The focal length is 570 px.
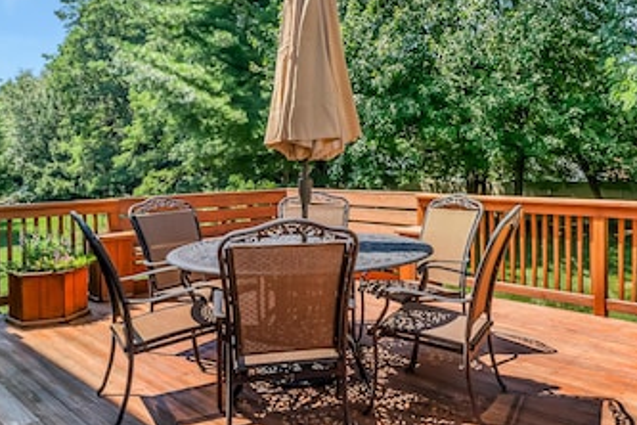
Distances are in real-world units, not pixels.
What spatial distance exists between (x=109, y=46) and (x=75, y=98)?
3689 mm

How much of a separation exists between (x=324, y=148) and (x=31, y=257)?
3.06m

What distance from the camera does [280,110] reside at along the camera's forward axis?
3522mm

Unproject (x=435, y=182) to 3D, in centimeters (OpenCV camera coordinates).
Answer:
(222, -58, 1051)

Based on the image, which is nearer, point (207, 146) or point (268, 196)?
point (268, 196)

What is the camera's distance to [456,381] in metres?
3.48

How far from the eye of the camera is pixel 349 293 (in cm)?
268

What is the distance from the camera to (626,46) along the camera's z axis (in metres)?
8.43

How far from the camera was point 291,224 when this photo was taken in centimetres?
260

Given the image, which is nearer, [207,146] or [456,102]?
[456,102]

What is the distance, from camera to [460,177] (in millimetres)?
10442

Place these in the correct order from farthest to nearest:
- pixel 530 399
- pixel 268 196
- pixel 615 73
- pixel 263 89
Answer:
pixel 263 89 > pixel 615 73 > pixel 268 196 > pixel 530 399

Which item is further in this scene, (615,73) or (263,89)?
(263,89)

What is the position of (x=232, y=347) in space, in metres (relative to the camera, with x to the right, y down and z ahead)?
(-0.37, 0.59, 2.66)

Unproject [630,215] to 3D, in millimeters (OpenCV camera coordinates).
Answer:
(2477, 21, 4296)

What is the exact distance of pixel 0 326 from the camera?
5149mm

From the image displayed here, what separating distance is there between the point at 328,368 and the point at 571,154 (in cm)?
875

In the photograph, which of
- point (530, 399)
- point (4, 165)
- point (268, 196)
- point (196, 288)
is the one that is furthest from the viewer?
point (4, 165)

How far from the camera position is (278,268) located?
2.55 m

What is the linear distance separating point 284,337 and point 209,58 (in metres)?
9.82

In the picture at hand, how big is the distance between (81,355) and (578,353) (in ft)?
11.4

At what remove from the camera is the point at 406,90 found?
952 cm

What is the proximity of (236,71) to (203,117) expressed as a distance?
1141 millimetres
